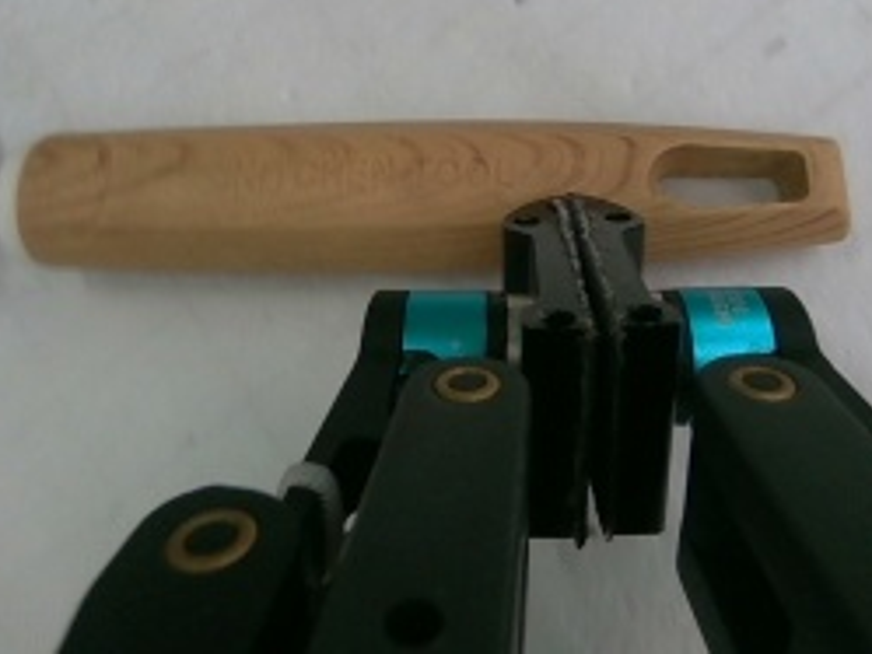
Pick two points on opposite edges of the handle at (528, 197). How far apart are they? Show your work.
True size ≈ 12.2 cm
Opposite edges: (1, 197), (845, 197)
Size in the image = 845 − 1 = 844 px
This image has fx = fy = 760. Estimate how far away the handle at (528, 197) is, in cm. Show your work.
Distance from the camera = focal length × true size / size in the image = 760 × 12.2 / 844 = 11.0 cm
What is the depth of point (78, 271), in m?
0.123
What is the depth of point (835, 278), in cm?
11.0
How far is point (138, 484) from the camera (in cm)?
10.9
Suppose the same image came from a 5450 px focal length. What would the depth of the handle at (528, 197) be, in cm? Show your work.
Distance from the camera = focal length × true size / size in the image = 5450 × 12.2 / 844 = 78.8 cm
